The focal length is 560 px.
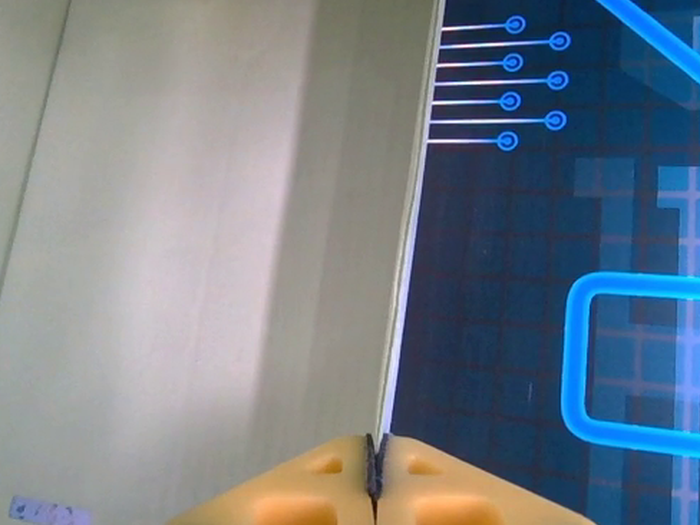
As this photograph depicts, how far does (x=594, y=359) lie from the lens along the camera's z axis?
43.1cm

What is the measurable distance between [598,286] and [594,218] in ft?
0.181

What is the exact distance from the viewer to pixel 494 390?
1.479 ft

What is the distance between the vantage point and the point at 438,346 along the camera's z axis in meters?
0.471

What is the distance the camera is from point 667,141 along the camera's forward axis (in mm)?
440

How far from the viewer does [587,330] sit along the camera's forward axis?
0.436 meters

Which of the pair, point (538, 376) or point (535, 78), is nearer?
point (538, 376)

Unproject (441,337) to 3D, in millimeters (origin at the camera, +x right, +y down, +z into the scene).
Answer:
(77, 63, 471)

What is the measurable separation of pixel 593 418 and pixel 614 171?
198 mm

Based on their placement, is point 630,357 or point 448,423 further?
point 448,423

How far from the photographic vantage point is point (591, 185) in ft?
1.488

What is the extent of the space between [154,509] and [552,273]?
0.384 m

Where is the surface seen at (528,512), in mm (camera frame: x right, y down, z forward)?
(22, 31, 68)

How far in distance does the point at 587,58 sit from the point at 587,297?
0.206 m

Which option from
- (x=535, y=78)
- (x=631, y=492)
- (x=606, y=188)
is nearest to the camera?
(x=631, y=492)

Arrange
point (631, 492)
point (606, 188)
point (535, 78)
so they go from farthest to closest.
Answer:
point (535, 78)
point (606, 188)
point (631, 492)

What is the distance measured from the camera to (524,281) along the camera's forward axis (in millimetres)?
458

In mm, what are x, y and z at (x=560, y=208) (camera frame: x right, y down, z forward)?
(174, -45, 458)

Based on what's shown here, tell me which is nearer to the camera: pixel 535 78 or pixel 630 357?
pixel 630 357

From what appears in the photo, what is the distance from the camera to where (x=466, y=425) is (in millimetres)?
453

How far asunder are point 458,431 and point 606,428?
0.370ft

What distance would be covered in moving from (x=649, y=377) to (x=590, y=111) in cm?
22.1

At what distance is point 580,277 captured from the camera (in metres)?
0.445
